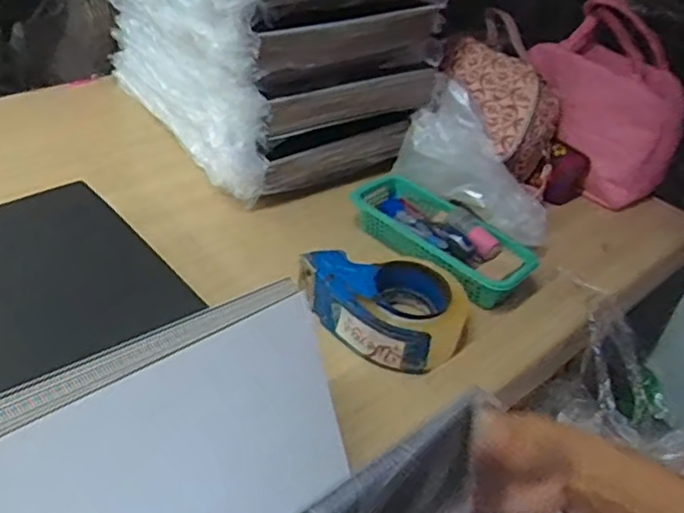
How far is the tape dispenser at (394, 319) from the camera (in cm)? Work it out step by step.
Opposite edges: (298, 281), (469, 306)
Physical size ~ 17.5 cm
Size in pixels = sqrt((469 - 298)**2 + (306 - 281)**2) = 173 px
Focal length ~ 650 px
Distance = focal length * physical size / size in pixels = 650 * 17.5 / 173 = 65.8 cm
